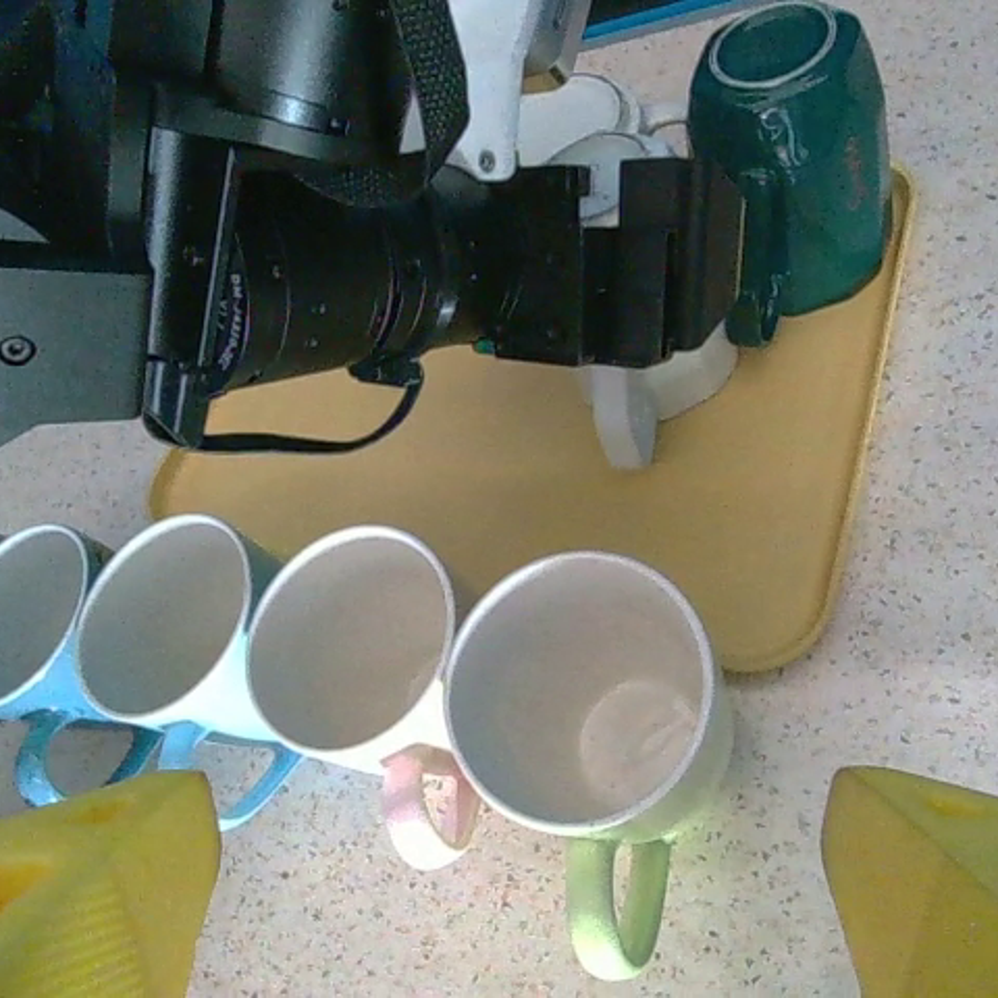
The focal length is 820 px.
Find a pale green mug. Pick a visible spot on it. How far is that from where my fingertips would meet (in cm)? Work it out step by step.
Where the fingertips would meet: at (518, 809), depth ≈ 9.3 cm
Pale green mug: at (585, 697), depth ≈ 33.0 cm
Forward = object depth - fingertip depth = 33.0 - 9.3 = 23.7 cm
Right of the fingertips ≈ 3.1 cm
Down from the fingertips ≈ 4.3 cm
Distance = √(forward² + right² + down²) = √(23.7² + 3.1² + 4.3²) = 24.3 cm
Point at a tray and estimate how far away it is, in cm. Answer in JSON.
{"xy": [462, 448], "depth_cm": 42.0}
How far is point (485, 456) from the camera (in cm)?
41.2
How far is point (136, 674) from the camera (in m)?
0.329
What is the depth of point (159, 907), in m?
0.080
